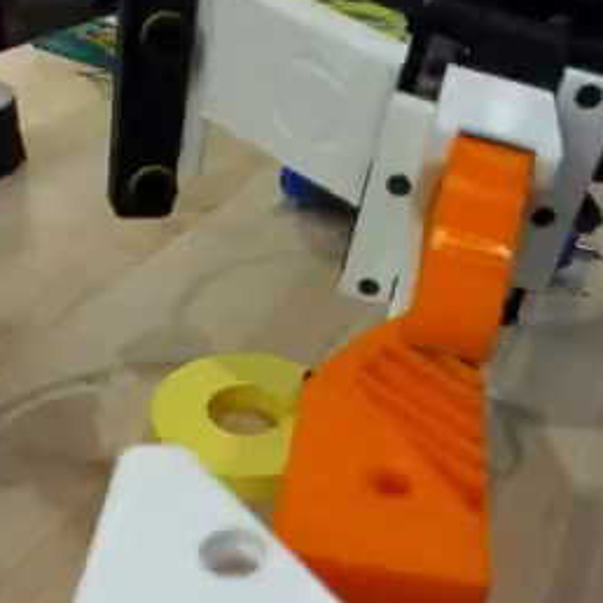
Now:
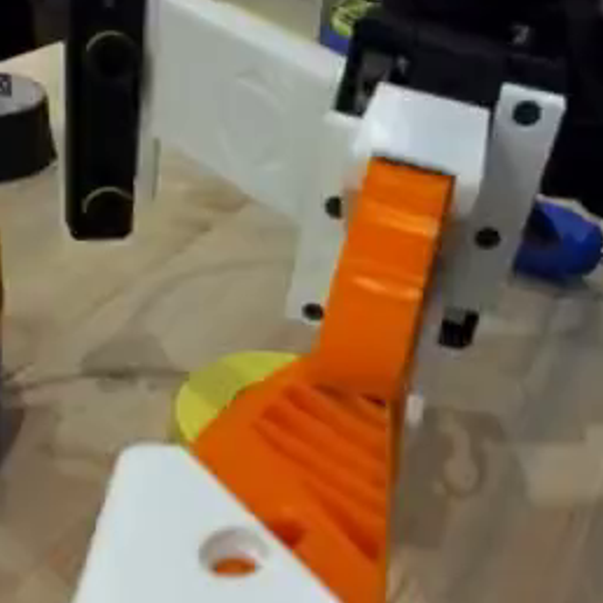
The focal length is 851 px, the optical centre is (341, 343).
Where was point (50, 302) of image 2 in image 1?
[20, 307]
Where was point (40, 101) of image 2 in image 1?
[9, 103]
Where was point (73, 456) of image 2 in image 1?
[50, 463]
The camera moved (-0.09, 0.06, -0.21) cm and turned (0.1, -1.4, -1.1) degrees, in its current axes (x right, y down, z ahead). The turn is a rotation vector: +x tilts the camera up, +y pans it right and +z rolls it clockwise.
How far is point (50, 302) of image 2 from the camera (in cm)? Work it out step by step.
Match in image 1: (20, 307)
Lens distortion: small
Without the rotation = (20, 307) rotated by (-0.1, 1.4, 1.1) degrees = (44, 303)
Parallax in x = 44 - 50 = -6 px, too small to triangulate
Estimated depth ≈ 48.1 cm
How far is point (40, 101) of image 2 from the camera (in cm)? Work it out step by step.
Match in image 1: (9, 103)
Lens distortion: small
Without the rotation = (9, 103) rotated by (-0.1, 1.4, 1.1) degrees = (37, 101)
Parallax in x = 37 - 40 = -3 px, too small to triangulate
Estimated depth ≈ 58.9 cm
